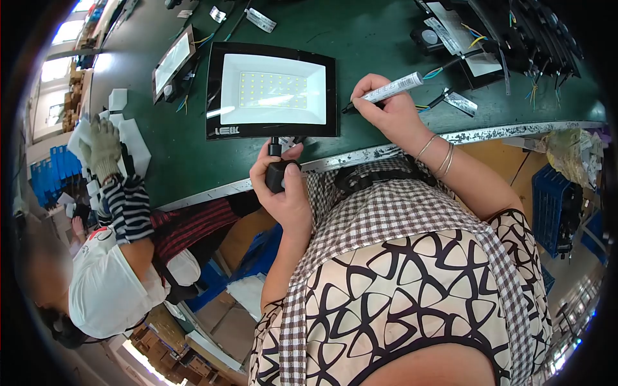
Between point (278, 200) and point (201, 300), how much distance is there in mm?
1557

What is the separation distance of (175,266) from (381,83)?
60.9 cm

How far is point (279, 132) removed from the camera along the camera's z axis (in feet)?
0.829

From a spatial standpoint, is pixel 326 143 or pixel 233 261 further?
pixel 233 261

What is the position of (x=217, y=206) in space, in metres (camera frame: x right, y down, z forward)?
(-0.344, 0.049, 0.632)

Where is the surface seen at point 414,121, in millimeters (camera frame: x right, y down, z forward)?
(123, -88, 212)

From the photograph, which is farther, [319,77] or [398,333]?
[319,77]

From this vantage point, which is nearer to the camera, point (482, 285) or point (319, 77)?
point (482, 285)

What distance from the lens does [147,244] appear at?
0.307 meters

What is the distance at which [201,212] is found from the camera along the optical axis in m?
0.551

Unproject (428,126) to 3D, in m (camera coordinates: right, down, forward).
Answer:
(0.181, -0.106, 0.266)

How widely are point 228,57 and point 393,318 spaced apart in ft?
1.074

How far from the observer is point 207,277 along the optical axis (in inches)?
52.83

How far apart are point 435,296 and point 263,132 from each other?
26.4 centimetres

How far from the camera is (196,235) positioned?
502 mm

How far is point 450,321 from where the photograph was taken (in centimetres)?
10.8

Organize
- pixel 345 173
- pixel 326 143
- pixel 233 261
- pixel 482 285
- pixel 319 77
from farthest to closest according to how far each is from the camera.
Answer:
pixel 233 261 > pixel 345 173 > pixel 326 143 > pixel 319 77 > pixel 482 285

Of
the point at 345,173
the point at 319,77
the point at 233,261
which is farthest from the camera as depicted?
the point at 233,261

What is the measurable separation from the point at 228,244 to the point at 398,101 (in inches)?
60.92

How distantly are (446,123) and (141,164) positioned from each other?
81.7 cm

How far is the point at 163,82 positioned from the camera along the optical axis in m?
0.312

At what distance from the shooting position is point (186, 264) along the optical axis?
0.444 metres

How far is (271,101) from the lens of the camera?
0.239 m
